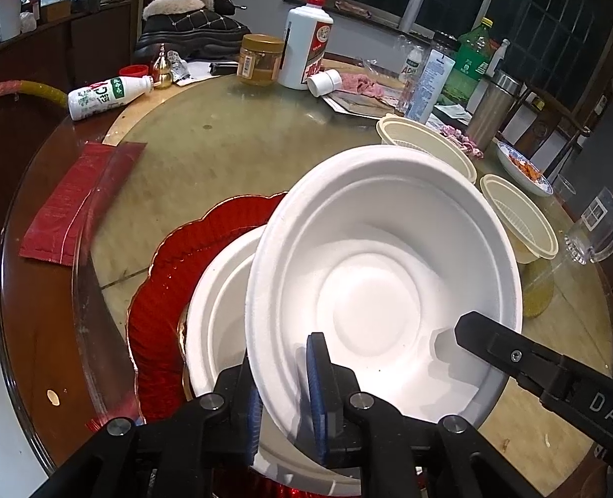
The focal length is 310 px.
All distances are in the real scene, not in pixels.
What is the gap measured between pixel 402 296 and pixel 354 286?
2.9 centimetres

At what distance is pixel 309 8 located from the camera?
39.8 centimetres

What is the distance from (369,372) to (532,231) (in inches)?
15.51

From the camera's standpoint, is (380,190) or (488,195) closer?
(380,190)

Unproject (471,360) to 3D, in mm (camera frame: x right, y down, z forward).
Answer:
(86, 56, 135)

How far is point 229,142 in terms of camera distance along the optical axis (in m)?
0.374

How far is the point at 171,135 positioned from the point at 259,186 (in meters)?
0.145

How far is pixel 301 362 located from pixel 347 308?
41mm

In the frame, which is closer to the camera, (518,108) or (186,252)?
(186,252)

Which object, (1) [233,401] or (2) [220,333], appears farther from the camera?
(2) [220,333]

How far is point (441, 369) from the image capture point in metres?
0.142

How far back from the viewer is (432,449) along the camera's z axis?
0.206 ft

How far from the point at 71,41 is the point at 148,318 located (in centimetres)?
131.8

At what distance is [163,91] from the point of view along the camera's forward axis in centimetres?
44.6

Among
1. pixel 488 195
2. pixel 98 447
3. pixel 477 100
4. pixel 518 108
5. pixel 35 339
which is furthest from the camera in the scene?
pixel 477 100

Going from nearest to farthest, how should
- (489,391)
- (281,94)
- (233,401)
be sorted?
(233,401), (489,391), (281,94)

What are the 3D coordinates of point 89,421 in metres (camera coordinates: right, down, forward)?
(-0.143, 0.115, 0.143)

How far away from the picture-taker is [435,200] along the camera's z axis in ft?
0.443

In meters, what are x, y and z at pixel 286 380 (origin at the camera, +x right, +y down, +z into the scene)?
(-0.006, 0.041, 0.089)

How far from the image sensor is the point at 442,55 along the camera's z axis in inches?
15.24

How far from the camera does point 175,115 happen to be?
381 mm

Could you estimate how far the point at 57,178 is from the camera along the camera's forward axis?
0.272m

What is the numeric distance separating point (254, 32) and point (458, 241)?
1.787m
